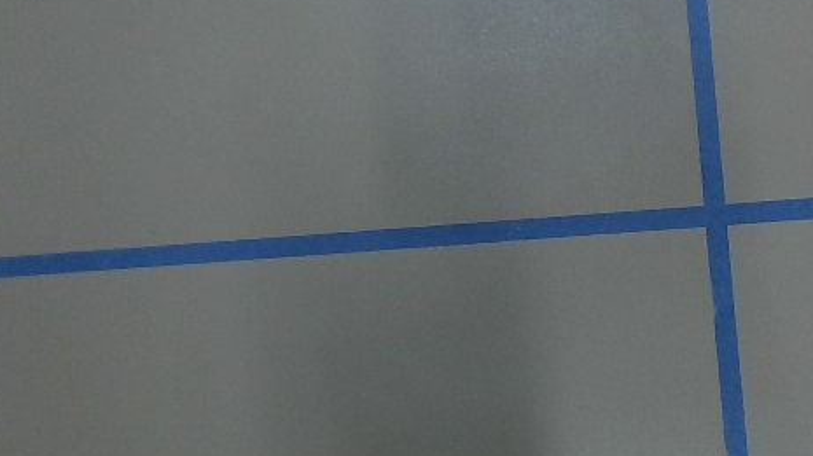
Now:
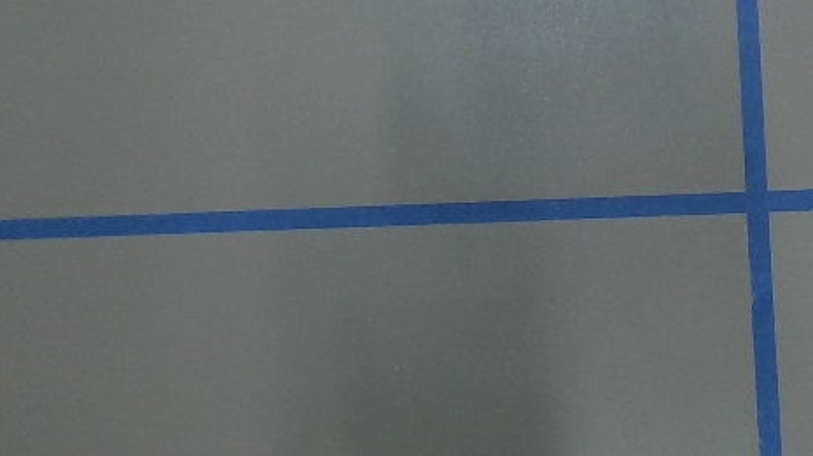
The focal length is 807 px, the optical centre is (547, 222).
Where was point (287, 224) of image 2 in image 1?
[252, 255]
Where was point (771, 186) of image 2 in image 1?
[729, 199]
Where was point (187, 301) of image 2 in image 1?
[157, 335]
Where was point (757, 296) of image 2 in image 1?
[720, 309]
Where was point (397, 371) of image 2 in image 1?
[366, 397]
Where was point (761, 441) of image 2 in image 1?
[728, 453]
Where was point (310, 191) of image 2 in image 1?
[274, 221]
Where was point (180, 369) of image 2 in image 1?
[153, 403]
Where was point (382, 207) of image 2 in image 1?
[345, 234]
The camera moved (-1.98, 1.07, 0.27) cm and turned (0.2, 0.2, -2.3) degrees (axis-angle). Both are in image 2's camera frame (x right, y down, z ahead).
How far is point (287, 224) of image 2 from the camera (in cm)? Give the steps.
Same point in image 1: (252, 255)
Lens distortion: small
Without the rotation = (252, 255) rotated by (-0.2, -0.2, 2.3) degrees = (248, 246)
Parallax in x = 248 − 287 = -39 px
Pixels from centre = 248 − 547 = -299 px
Depth = (focal length × move right − pixels from centre × move ahead) / parallax = (807 × (-1.98) − (-299) × 0.27) / (-39) = (-1597.86 − (-80.73)) / (-39) = -1517.13 / (-39) = 38.9 cm
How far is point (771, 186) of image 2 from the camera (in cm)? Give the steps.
Same point in image 1: (729, 199)
Lens distortion: small
Without the rotation = (729, 199) rotated by (-0.2, -0.2, 2.3) degrees = (727, 209)
Parallax in x = 727 − 771 = -44 px
Pixels from centre = 727 − 547 = 180 px
Depth = (focal length × move right − pixels from centre × move ahead) / parallax = (807 × (-1.98) − 180 × 0.27) / (-44) = (-1597.86 − 48.6) / (-44) = -1646.46 / (-44) = 37.4 cm
